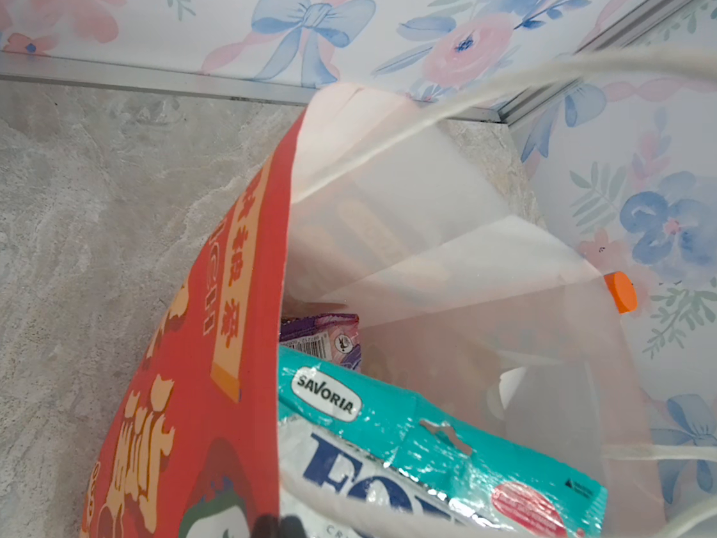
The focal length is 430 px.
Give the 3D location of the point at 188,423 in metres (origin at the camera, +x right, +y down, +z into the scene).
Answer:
(-0.051, 0.043, 0.120)

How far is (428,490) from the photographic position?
14.2cm

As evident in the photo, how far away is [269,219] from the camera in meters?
0.107

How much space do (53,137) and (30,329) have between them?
150mm

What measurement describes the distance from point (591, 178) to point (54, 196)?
2.618ft

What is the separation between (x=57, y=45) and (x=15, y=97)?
0.071 metres

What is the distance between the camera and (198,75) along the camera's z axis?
439 millimetres

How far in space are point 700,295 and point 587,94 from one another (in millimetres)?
336

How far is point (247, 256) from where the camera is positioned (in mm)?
111

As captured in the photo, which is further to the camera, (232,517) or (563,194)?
(563,194)

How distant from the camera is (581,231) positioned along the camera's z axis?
32.45 inches

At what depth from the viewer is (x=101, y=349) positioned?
11.57 inches

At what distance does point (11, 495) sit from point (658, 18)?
92.7 centimetres

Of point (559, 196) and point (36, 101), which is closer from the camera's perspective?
point (36, 101)

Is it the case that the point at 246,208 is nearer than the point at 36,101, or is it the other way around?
the point at 246,208

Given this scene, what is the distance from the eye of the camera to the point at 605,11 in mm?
699

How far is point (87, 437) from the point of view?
10.67 inches

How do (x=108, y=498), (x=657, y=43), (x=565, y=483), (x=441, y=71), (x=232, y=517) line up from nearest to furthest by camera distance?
1. (x=232, y=517)
2. (x=565, y=483)
3. (x=108, y=498)
4. (x=441, y=71)
5. (x=657, y=43)

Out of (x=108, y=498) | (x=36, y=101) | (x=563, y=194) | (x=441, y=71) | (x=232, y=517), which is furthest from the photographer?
(x=563, y=194)

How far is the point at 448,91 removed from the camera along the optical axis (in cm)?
72.3

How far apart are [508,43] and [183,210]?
533mm

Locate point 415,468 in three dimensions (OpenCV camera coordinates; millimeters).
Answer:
(17, 61, 142)

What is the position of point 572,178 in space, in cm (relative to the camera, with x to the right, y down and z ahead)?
(35.6, -14.3, 82.5)
